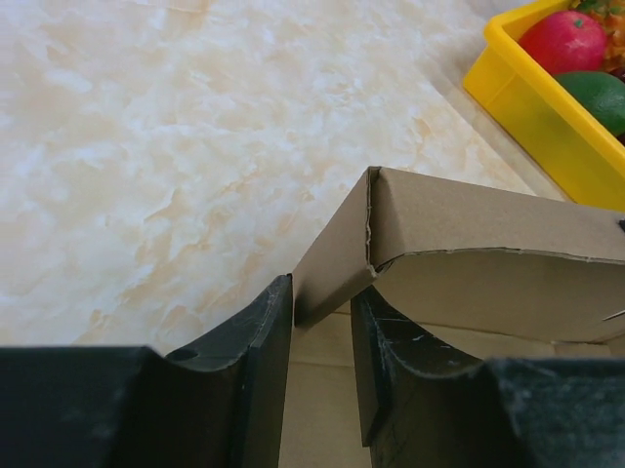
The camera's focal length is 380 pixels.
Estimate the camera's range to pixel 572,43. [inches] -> Roughly 13.3 in
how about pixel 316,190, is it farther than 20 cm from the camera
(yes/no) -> Yes
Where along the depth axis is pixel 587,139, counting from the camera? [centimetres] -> Roughly 29.7 cm
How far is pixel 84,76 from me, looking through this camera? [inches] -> Roughly 9.4 in
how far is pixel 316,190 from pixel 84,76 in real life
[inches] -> Roughly 6.5 in
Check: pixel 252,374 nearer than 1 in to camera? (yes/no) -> No
